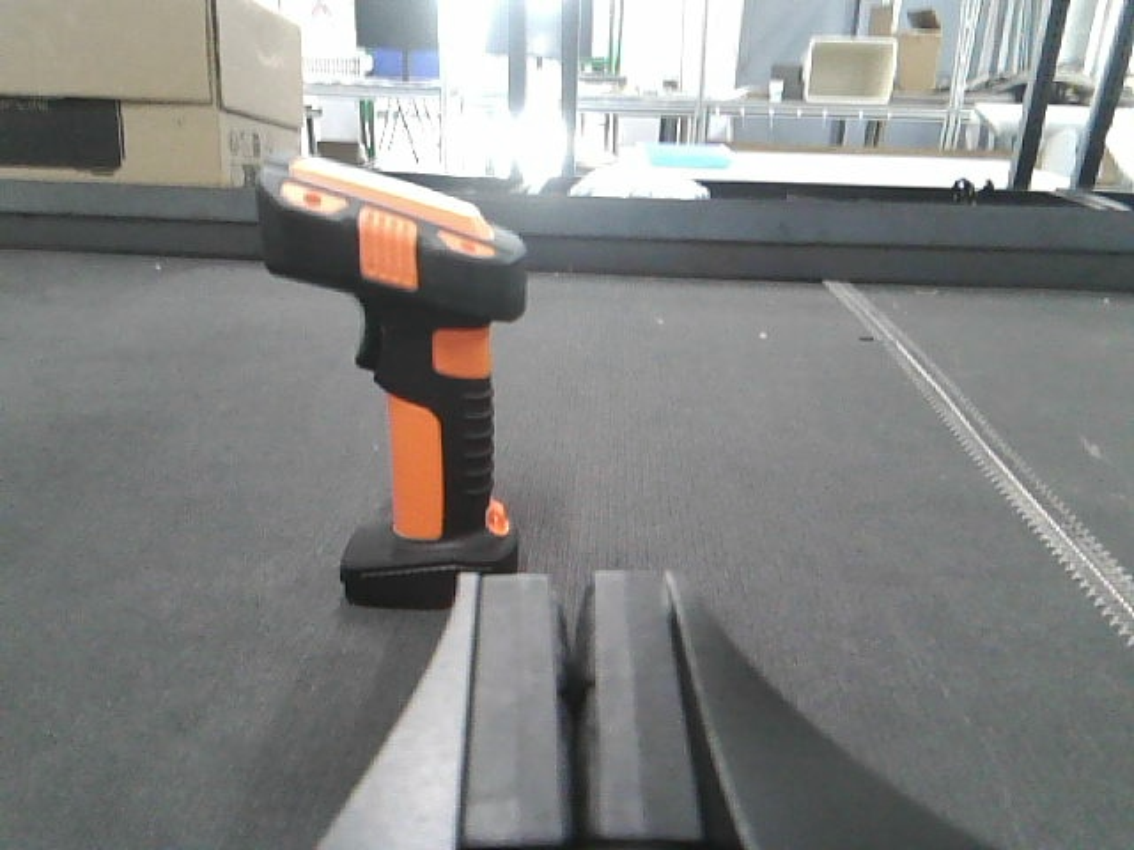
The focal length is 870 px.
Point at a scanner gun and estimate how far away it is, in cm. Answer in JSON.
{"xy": [417, 372], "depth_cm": 35.0}
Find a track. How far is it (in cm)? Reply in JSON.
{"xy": [993, 452], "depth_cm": 55.7}
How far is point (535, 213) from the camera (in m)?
0.962
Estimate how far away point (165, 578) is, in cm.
40.6
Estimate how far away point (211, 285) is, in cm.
88.8
